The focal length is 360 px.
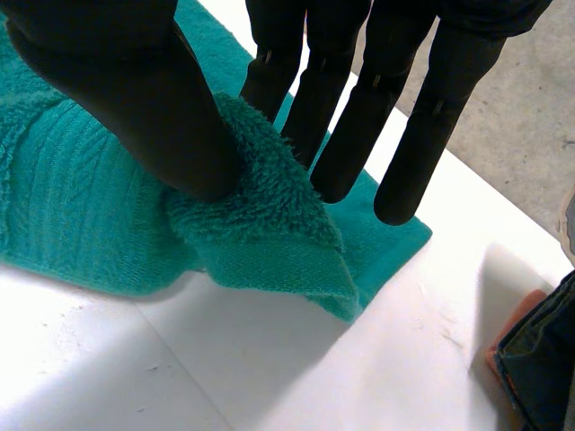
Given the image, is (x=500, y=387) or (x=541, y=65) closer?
(x=500, y=387)

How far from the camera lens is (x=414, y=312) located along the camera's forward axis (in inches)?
9.53

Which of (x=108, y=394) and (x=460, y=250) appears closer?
(x=108, y=394)

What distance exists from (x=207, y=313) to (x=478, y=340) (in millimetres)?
200

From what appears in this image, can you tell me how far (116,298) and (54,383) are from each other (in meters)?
0.04

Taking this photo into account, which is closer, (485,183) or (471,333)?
(471,333)

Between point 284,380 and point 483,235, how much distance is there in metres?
0.31

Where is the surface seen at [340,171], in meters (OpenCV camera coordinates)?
(0.021, -0.015, 0.132)

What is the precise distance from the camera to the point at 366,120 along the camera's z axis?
12.8 cm

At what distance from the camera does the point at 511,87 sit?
19.55 inches

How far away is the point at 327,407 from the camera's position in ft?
0.56

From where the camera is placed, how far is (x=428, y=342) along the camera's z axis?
230 mm

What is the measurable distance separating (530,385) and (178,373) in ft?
0.63

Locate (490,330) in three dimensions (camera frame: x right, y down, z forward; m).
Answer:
(0.158, 0.091, 0.268)

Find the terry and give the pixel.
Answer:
(260, 230)

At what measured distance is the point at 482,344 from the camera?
0.830 ft

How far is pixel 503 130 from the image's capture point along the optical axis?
1.706 ft

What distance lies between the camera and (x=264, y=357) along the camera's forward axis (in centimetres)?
17.2
